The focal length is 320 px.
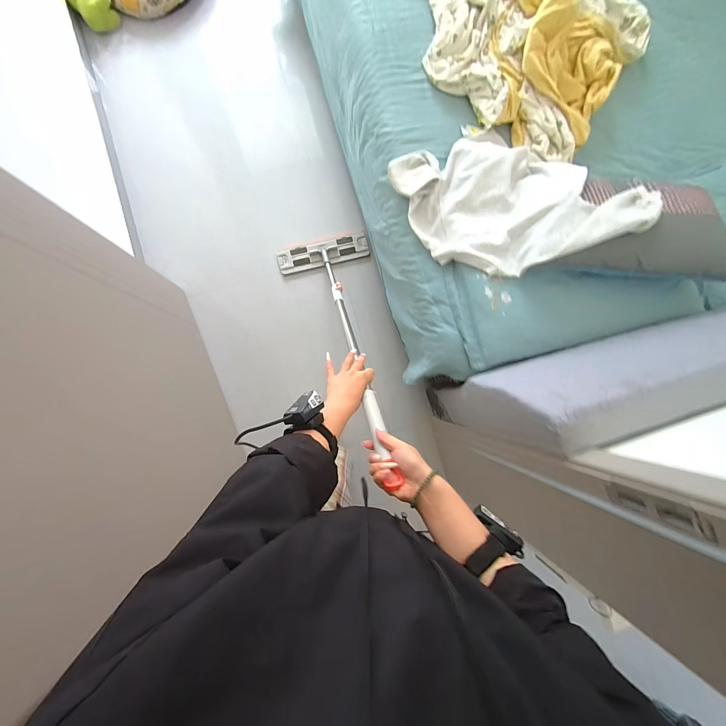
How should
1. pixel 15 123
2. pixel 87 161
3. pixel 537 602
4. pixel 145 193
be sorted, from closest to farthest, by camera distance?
1. pixel 537 602
2. pixel 15 123
3. pixel 87 161
4. pixel 145 193

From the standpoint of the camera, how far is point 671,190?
83.5 centimetres

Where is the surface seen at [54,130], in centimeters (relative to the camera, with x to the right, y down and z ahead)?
(-107.5, -81.1, 110.2)

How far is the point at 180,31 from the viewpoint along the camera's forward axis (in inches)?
60.79

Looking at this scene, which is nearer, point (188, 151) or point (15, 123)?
point (15, 123)

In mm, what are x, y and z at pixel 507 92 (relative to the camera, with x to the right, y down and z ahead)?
(423, -791, 924)

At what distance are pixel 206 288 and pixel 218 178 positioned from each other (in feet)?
1.944

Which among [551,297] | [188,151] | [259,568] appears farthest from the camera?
[188,151]

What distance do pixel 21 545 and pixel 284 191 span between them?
1.576 metres

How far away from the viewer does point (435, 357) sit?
0.953m

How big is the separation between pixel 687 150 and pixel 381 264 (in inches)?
42.04

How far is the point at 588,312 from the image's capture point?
2.947ft

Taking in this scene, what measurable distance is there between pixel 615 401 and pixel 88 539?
2.945 feet

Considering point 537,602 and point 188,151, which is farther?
point 188,151

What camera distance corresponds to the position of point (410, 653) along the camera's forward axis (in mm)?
203

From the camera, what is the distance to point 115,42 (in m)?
1.447

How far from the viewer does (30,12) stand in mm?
1117

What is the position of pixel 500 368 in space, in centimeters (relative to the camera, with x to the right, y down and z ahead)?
(37.7, 1.6, 86.5)

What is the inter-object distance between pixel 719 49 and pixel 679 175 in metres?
0.369

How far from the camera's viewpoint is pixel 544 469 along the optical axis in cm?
63.7

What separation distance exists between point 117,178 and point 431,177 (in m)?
1.304

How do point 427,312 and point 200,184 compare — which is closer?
point 427,312

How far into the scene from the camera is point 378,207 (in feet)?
3.529
